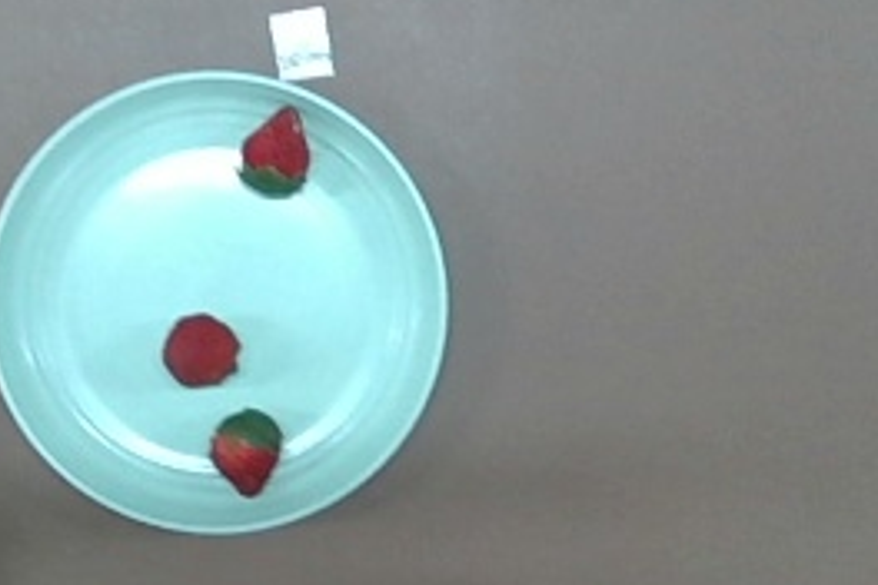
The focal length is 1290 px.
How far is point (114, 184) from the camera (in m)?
0.56
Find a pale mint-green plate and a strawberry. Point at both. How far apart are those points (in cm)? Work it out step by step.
Pale mint-green plate: pixel (131, 227), depth ≈ 56.7 cm
Strawberry: pixel (244, 447), depth ≈ 55.0 cm
Difference across the image ≈ 10.7 cm
Depth difference = 56.7 - 55.0 = 1.7 cm
Distance = √(difference across the image² + depth difference²) = √(10.7² + 1.7²) = 10.8 cm
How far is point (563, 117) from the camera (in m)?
0.58
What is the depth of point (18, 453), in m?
0.58
